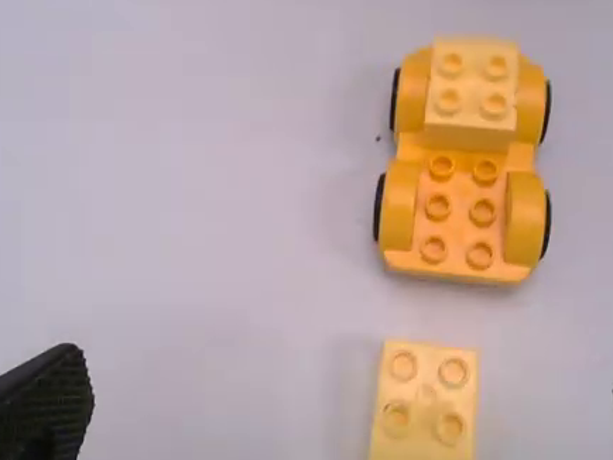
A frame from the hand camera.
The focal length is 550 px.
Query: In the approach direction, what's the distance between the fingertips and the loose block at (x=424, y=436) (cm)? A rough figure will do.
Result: 5
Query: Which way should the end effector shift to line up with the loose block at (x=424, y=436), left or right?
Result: right
